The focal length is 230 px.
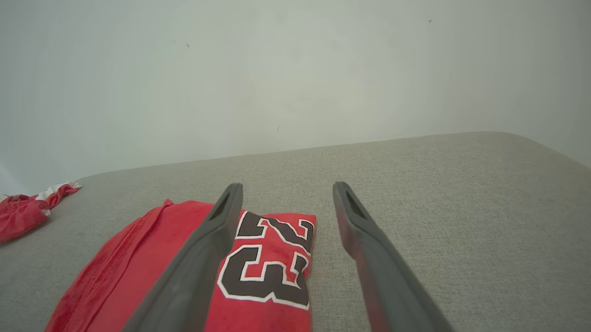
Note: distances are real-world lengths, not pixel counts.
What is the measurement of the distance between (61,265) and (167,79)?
514mm

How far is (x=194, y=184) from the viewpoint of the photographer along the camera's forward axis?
385 mm

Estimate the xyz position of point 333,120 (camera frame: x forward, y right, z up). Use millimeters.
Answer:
(608, 101, 168)

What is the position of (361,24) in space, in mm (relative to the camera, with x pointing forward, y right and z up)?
(496, 146, 352)

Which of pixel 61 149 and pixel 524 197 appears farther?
pixel 61 149

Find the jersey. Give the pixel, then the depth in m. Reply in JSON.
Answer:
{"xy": [263, 267], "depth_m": 0.181}

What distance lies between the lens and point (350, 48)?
1.708 ft

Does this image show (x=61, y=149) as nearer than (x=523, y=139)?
No

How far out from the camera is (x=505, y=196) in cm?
24.9

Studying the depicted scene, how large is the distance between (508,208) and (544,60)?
516 mm

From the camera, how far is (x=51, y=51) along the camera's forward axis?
0.60 m

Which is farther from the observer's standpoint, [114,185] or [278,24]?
[278,24]

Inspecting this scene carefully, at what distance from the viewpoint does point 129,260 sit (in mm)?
209

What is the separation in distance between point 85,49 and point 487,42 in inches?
39.51

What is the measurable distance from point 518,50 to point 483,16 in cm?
11.6

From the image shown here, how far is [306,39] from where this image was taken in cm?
52.2

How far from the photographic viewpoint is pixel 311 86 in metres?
0.57

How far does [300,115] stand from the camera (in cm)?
61.2
